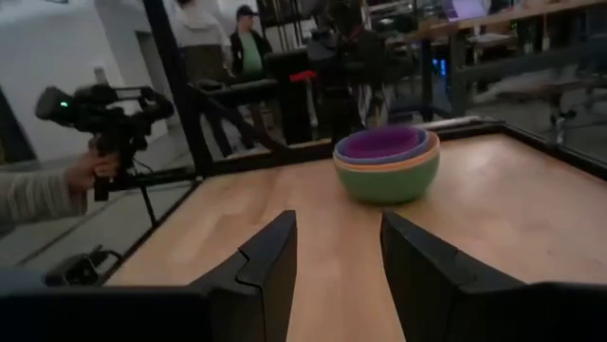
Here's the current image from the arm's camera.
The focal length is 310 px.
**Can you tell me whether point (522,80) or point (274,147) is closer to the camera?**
Point (274,147).

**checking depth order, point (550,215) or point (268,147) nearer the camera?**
Point (550,215).

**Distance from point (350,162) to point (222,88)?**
About 701 mm.

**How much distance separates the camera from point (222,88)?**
About 1019 mm.

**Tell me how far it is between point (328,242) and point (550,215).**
About 287 mm.

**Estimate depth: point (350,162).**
About 468 mm.

